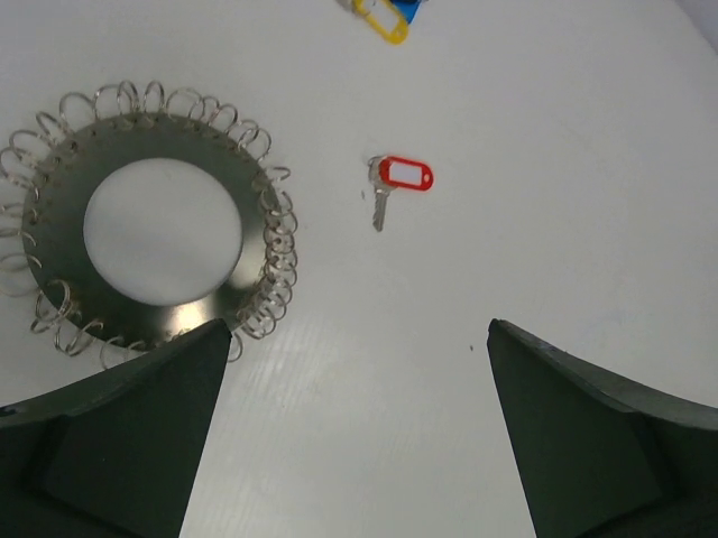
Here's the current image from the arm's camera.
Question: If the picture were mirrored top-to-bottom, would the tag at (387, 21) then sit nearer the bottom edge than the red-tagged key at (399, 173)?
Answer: Yes

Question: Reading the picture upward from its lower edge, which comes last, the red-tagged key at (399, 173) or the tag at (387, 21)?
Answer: The tag

